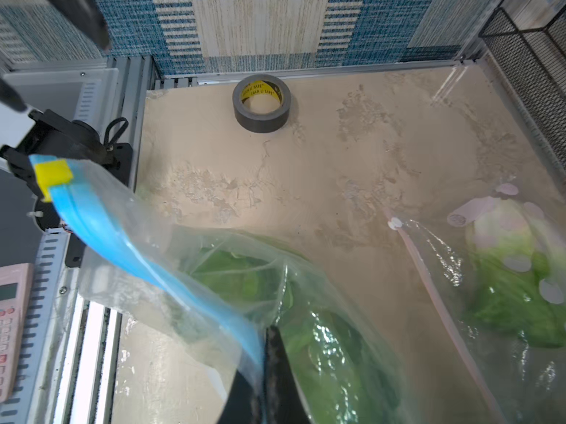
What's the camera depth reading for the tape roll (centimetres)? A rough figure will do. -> About 47 centimeters
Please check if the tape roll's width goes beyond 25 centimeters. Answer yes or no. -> No
